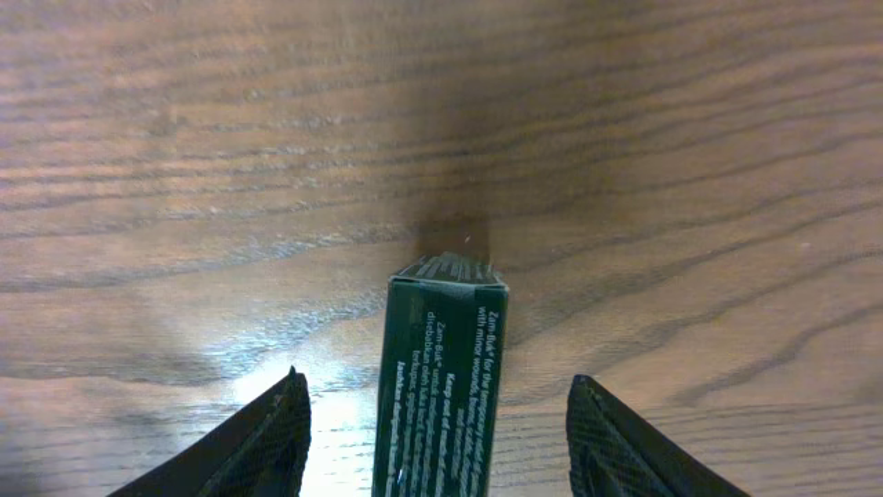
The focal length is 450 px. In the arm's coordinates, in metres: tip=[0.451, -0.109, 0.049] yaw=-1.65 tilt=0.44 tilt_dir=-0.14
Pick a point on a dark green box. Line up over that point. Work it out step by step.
Dark green box: pixel (449, 291)
Where the gripper would land: (436, 411)
Offset right in the image ≈ 0.002 m
Offset up in the image ≈ 0.026 m
Image right, in the arm's axes = (cos(yaw), sin(yaw)) = (cos(-1.65), sin(-1.65)) = (-0.079, -0.997)
Image up, in the arm's axes = (-sin(yaw), cos(yaw)) = (0.997, -0.079)
Move = offset right × image right + offset up × image up = 0.002 × (-0.079, -0.997) + 0.026 × (0.997, -0.079) = (0.026, -0.004) m
New position = tip + move = (0.451, -0.109) + (0.026, -0.004) = (0.477, -0.113) m
Distance to move = √(0.026² + (-0.004)²) = 0.026 m
Lined up before the move (within 0.02 m)? 0.026 ≥ 0.02, so no
